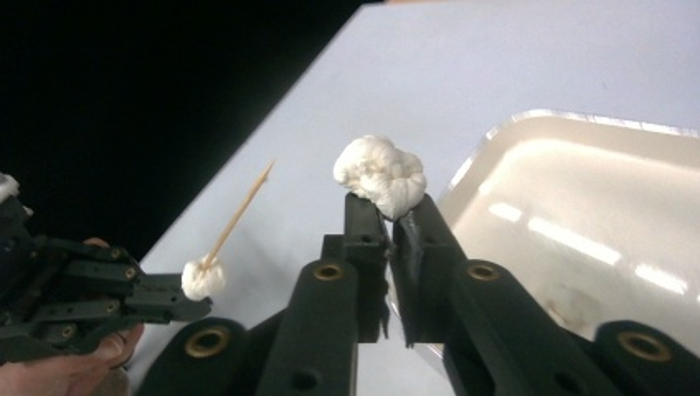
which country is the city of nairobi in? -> nairobi is in kenya.
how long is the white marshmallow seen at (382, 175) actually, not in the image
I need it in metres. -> The longest side of the white marshmallow seen at (382, 175) is approximately 0.028m.
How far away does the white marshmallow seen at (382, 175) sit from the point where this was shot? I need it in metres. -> The white marshmallow seen at (382, 175) is at a depth of 0.101m.
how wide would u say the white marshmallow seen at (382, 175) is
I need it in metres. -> Edge to edge, the white marshmallow seen at (382, 175) spans 0.018m.
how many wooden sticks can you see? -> there is one wooden stick.
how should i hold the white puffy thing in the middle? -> gently, without squashing it
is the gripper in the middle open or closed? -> nearly closed
